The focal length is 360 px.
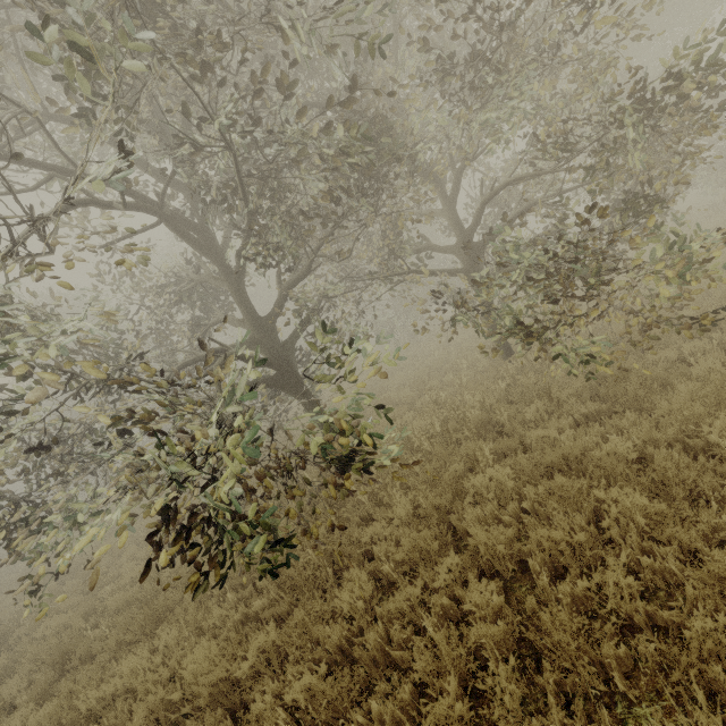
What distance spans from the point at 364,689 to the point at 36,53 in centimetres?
653

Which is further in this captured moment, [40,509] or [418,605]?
[40,509]

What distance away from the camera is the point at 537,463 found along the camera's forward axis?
5.53m

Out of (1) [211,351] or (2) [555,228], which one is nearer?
(1) [211,351]

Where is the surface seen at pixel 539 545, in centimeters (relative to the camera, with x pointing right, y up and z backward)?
(219, -226, -450)

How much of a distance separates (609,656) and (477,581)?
1.33m

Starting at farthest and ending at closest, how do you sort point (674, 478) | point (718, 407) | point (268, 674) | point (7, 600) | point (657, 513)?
point (7, 600) > point (718, 407) > point (268, 674) > point (674, 478) > point (657, 513)

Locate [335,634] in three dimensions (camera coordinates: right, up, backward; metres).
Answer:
(-0.33, -3.27, -4.37)

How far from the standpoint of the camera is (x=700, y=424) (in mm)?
4590

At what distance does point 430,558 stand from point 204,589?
300 centimetres

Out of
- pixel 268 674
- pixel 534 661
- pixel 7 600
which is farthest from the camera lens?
pixel 7 600

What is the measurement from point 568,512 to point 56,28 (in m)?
6.71

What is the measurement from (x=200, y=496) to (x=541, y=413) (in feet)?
22.0

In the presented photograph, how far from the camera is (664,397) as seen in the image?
5625 mm

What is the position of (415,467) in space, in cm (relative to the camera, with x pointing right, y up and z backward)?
(104, -207, -715)

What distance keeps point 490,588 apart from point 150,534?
3.38 m

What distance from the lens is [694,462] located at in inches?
167

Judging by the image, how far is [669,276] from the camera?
4477mm

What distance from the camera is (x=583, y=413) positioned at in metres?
6.59

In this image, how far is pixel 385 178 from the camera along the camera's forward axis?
6719 mm

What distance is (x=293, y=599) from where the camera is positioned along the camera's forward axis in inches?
212

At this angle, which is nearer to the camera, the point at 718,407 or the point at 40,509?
the point at 718,407

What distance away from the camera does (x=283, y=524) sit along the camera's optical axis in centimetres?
739
